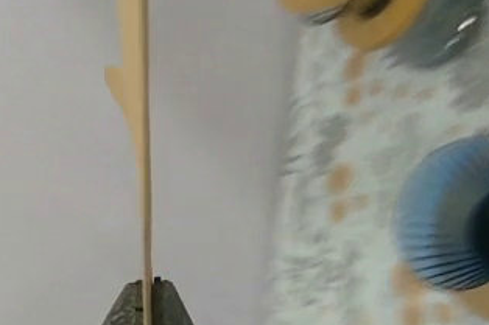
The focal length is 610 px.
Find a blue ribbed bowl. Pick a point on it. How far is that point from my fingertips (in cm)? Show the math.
Where the fingertips would meet: pixel (148, 300), depth ≈ 14.9 cm
Blue ribbed bowl: pixel (444, 195), depth ≈ 40.3 cm
Ahead = object depth - fingertip depth = 40.3 - 14.9 = 25.4 cm
Right of the fingertips ≈ 19.2 cm
Down from the fingertips ≈ -3.6 cm
Total distance = √(ahead² + right² + down²) = √(25.4² + 19.2² + (-3.6)²) = 32.0 cm
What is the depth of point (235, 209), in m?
0.829
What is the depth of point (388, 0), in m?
0.576
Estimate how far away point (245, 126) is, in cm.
84.5
